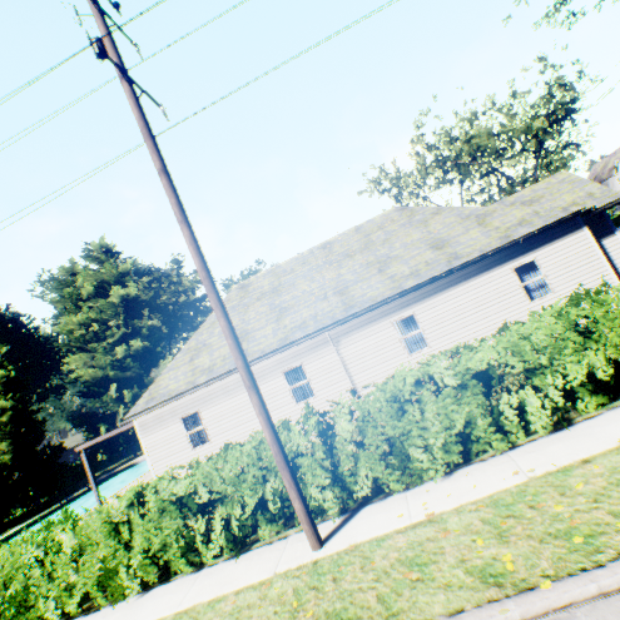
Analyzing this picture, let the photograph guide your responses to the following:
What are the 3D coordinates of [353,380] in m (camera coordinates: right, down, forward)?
(1.76, 2.77, 16.59)

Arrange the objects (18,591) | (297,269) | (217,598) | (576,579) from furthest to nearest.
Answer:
(297,269) → (18,591) → (217,598) → (576,579)

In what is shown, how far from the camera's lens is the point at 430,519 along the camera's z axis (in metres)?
5.95

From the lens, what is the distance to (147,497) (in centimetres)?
808

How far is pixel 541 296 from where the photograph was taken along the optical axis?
1584 cm

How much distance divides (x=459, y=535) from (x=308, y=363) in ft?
38.7

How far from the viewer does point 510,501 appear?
18.0ft

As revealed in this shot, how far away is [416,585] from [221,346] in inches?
596

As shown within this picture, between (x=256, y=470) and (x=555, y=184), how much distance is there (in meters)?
17.2

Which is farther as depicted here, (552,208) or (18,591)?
(552,208)

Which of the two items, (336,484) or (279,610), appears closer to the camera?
(279,610)

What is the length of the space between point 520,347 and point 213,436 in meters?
14.0

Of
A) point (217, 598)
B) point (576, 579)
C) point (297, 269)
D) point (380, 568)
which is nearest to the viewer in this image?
point (576, 579)

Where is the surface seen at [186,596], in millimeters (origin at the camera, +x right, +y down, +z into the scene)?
(-2063, 4707, 7022)

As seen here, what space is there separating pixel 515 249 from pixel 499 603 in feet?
46.2

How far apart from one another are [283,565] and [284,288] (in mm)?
14530

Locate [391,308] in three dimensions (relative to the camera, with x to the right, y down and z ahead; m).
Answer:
(3.28, -0.11, 16.36)

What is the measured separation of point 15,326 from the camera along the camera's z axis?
169 ft

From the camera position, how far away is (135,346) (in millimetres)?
42717

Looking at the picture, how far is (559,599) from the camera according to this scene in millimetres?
3827

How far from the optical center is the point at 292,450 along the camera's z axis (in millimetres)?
7549

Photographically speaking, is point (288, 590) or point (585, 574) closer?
point (585, 574)

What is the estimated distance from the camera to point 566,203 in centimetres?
1600
